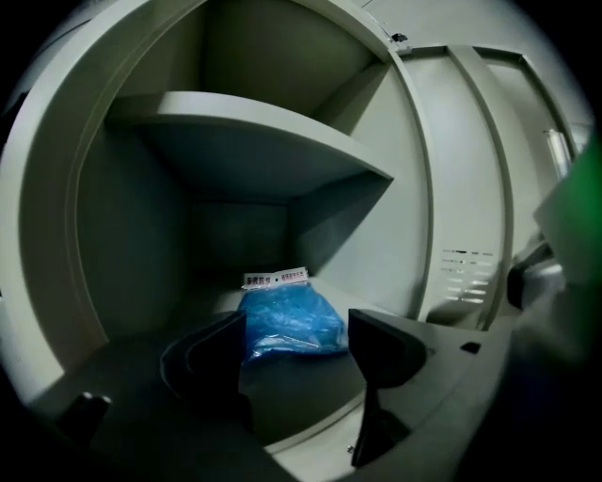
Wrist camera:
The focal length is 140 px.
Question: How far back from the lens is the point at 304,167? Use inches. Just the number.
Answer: 6.9

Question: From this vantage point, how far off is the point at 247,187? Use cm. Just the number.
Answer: 28.7

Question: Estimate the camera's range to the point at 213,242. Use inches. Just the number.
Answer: 14.9

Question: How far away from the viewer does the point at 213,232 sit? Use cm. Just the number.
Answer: 37.3

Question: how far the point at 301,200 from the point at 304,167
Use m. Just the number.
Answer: 0.221

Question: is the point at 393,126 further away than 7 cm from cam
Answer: yes

